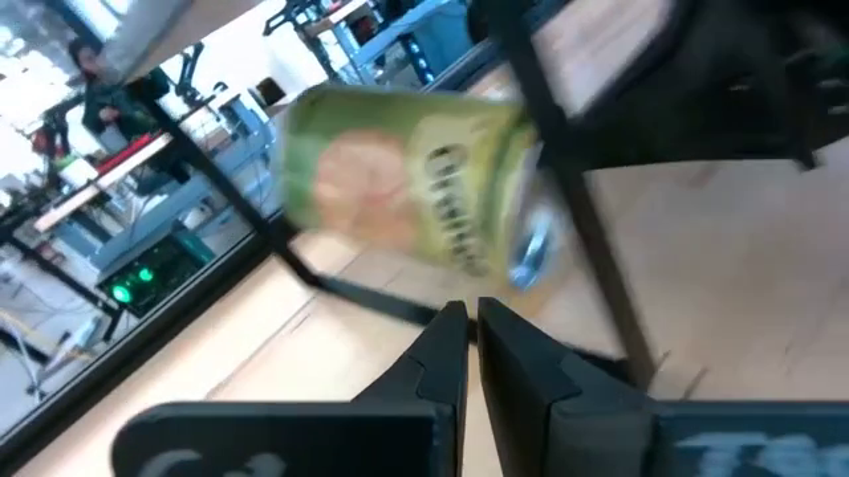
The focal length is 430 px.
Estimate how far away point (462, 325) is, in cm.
8.8
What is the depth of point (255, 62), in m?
3.289
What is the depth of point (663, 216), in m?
0.164
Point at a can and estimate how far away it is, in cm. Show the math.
Position in the image: (405, 171)
Edges: (402, 252), (443, 94)
Apparent span = sqrt((443 - 402)**2 + (252 - 94)**2) = 163 px
Real span ~ 5.9 cm
Distance from the camera = focal length * real span / apparent span = 430 * 5.9 / 163 = 15.6 cm
